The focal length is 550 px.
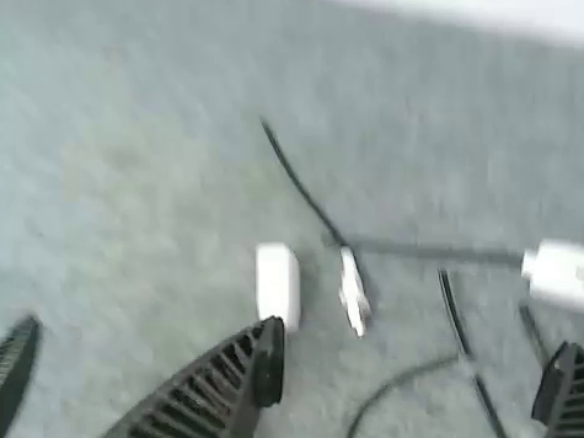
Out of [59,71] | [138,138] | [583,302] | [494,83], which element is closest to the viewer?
[583,302]

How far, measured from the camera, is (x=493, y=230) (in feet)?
1.181

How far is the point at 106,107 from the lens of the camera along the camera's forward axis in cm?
48.2

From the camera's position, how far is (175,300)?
39.3 cm

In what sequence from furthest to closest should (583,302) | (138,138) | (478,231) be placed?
(138,138) > (478,231) > (583,302)

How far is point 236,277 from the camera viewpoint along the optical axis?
39.0 centimetres

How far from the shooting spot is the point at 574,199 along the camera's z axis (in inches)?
14.01

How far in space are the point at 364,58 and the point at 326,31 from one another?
0.044m

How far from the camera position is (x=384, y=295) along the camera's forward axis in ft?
1.178

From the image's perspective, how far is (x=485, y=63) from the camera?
1.359ft

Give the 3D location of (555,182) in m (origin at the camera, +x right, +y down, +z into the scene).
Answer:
(0.177, -0.025, 0.364)

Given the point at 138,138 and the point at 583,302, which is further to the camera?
the point at 138,138

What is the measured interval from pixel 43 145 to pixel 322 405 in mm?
317

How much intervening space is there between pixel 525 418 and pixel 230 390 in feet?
0.876

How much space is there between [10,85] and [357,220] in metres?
0.343

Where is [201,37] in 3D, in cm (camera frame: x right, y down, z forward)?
(-7.7, -15.5, 49.0)

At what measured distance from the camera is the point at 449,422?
318mm

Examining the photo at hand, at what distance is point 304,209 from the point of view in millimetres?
400

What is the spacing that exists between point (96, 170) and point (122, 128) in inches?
1.60

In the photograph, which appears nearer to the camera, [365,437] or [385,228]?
[365,437]

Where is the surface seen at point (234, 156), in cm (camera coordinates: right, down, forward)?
(-4.4, -4.8, 43.2)

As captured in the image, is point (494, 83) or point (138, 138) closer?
point (494, 83)

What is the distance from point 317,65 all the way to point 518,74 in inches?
6.04
